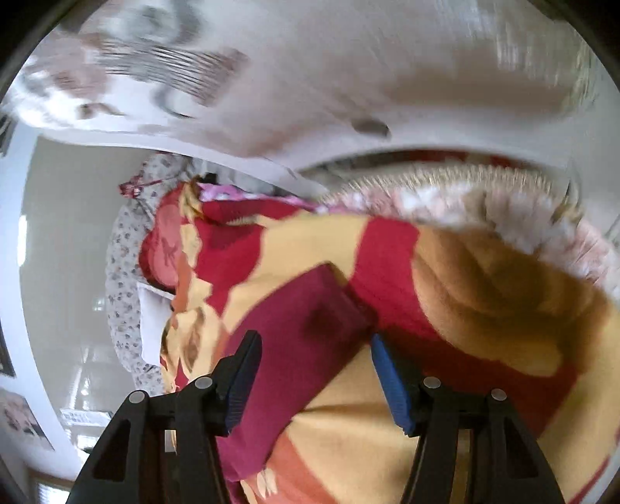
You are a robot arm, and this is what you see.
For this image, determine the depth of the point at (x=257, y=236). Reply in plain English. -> Depth: 242 millimetres.
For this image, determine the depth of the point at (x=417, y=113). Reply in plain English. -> Depth: 110 millimetres.
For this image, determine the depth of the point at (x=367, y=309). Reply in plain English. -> Depth: 146 millimetres.
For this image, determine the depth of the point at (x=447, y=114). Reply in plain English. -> Depth: 101 millimetres.
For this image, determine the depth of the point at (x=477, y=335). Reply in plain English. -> Depth: 97 millimetres.
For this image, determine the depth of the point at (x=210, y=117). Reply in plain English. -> Depth: 141 millimetres.
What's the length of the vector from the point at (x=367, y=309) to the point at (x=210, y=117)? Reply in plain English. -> It's about 180 millimetres.
